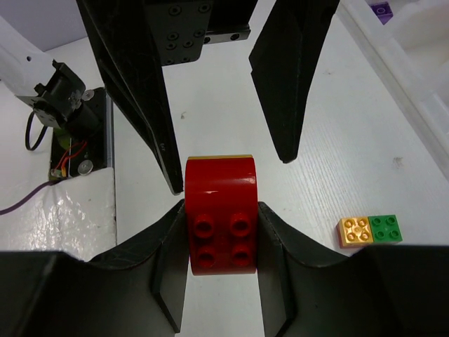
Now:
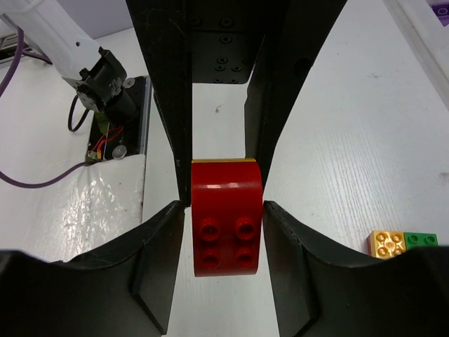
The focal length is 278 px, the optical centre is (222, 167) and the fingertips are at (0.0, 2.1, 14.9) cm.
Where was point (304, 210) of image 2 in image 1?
[276, 206]
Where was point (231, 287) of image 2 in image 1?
[215, 289]
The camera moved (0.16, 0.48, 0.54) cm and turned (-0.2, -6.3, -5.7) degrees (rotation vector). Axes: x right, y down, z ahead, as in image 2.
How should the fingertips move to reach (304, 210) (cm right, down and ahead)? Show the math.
Match in image 1: (276, 206)
Lens distortion: small
Corrected for the turn = (276, 206) rotated by (0.2, 6.3, 5.7) degrees = (304, 213)
Parallax in y = 213 - 210 = 3 px, too small to triangulate
Depth ≈ 38.6 cm
Right of the camera = (x - centre x) * depth / focal length = (304 - 222) * 38.6 / 278 = 11.4 cm
Down from the camera = (y - centre y) * depth / focal length = (210 - 167) * 38.6 / 278 = 6.0 cm
Offset = (right, down, depth) - fingertips = (11.4, 6.0, 38.6) - (0.0, 2.1, 14.9) = (11.4, 3.9, 23.7) cm
Between the fingers? no
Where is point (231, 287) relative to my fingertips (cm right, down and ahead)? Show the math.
Match in image 1: (215, 289)
Lens distortion: small
Corrected for the turn = (215, 289) rotated by (0.2, 6.3, 5.7) degrees = (234, 288)
Parallax in x = 234 - 231 = 3 px, too small to triangulate
Depth ≈ 36.3 cm
Right of the camera ≈ 1.3 cm
Down from the camera ≈ 15.8 cm
Offset = (right, down, depth) - fingertips = (1.3, 15.8, 36.3) - (0.0, 2.1, 14.9) = (1.3, 13.7, 21.4) cm
Between the fingers? no
